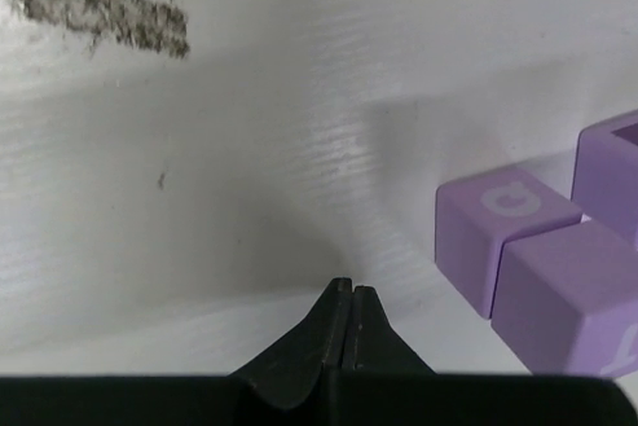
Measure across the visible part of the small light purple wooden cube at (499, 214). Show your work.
True size ~ 3.9 cm
Edge pixels: (444, 274), (534, 177)
Size in the image = sqrt((534 - 444)**2 + (274 - 177)**2) = 132 px
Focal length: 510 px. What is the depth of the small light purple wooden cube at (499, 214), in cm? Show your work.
Distance = focal length * true size / size in the image = 510 * 3.9 / 132 = 15.1 cm
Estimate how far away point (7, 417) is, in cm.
3.2
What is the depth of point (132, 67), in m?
0.10
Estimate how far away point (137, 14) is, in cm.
9.8
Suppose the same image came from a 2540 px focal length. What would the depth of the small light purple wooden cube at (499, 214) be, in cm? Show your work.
Distance = focal length * true size / size in the image = 2540 * 3.9 / 132 = 75.0 cm
